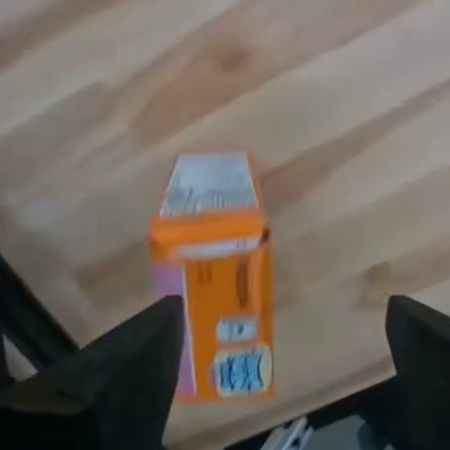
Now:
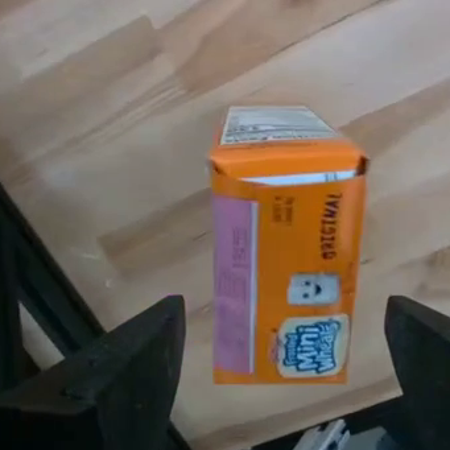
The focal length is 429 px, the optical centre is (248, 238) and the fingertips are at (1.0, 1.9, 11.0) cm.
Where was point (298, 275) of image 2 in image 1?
[223, 319]
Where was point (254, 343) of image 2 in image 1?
[194, 373]
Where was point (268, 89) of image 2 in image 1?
[212, 137]
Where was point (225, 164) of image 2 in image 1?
[159, 238]
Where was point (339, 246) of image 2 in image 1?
[252, 295]
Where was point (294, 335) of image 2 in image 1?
[226, 364]
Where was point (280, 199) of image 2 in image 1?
[202, 266]
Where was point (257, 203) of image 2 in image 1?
[186, 269]
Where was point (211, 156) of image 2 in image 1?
[151, 229]
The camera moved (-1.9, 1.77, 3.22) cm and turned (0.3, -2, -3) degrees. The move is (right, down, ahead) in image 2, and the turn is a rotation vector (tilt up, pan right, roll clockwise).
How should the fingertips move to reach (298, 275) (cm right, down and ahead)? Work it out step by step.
In image 1: (223, 319)
Lens distortion: small
Without the rotation = (223, 319) rotated by (-0.3, 2, 3) degrees = (234, 320)
Parallax in x = 234 - 298 = -64 px
Pixels from centre = 234 - 248 = -14 px
Depth = (focal length * move right - pixels from centre * move ahead) / parallax = (429 * (-1.9) - (-14) * 3.22) / (-64) = (-815.1 - (-45.08)) / (-64) = -770.02 / (-64) = 12.0 cm
Right of the camera = (x - centre x) * depth / focal length = (298 - 248) * 12.0 / 429 = 1.4 cm
Down from the camera = (y - centre y) * depth / focal length = (275 - 238) * 12.0 / 429 = 1.0 cm
Offset = (right, down, depth) - fingertips = (1.4, 1.0, 12.0) - (1.0, 1.9, 11.0) = (0.4, -0.9, 1.0) cm
Between the fingers? maybe
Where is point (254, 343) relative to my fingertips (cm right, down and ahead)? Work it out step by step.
In image 1: (194, 373)
Lens distortion: small
Without the rotation = (194, 373) rotated by (-0.3, 2, 3) degrees = (202, 372)
Parallax in x = 202 - 254 = -52 px
Pixels from centre = 202 - 248 = -46 px
Depth = (focal length * move right - pixels from centre * move ahead) / parallax = (429 * (-1.9) - (-46) * 3.22) / (-52) = (-815.1 - (-148.12)) / (-52) = -666.98 / (-52) = 12.8 cm
Right of the camera = (x - centre x) * depth / focal length = (254 - 248) * 12.8 / 429 = 0.2 cm
Down from the camera = (y - centre y) * depth / focal length = (343 - 238) * 12.8 / 429 = 3.1 cm
Offset = (right, down, depth) - fingertips = (0.2, 3.1, 12.8) - (1.0, 1.9, 11.0) = (-0.8, 1.2, 1.8) cm
Between the fingers? maybe
